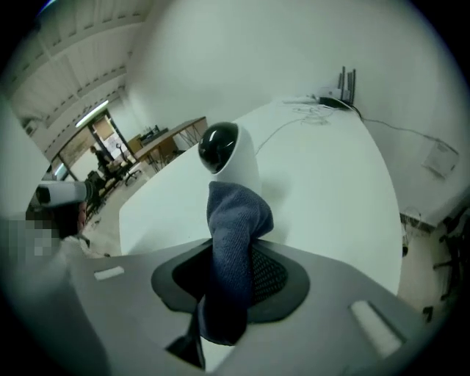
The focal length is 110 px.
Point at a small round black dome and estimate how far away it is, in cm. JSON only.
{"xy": [217, 142], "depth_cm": 11.6}
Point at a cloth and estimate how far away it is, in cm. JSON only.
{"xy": [239, 216], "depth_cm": 9.7}
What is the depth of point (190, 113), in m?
1.394
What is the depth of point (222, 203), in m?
0.108
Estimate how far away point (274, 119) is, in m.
0.395
